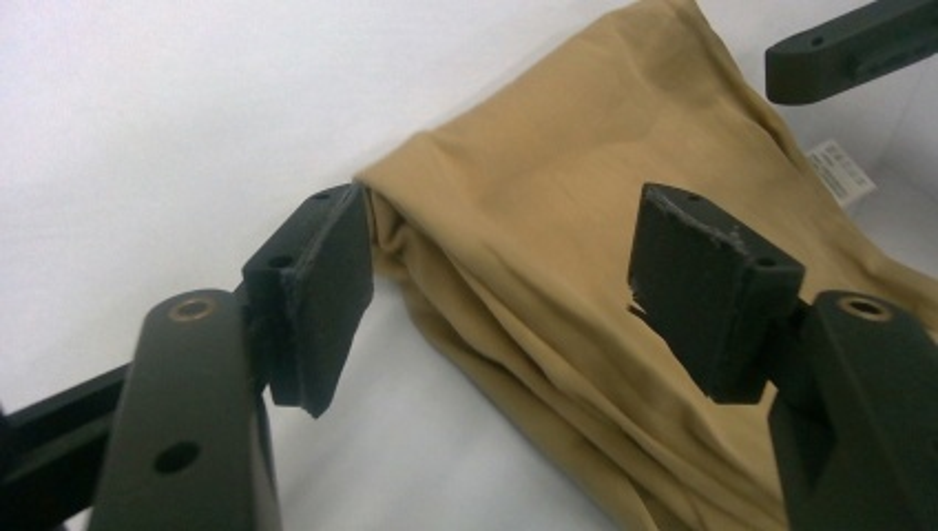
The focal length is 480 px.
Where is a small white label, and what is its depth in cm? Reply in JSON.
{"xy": [841, 173], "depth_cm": 19.8}
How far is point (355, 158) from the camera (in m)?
0.17
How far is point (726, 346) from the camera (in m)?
0.08
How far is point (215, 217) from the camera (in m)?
0.15
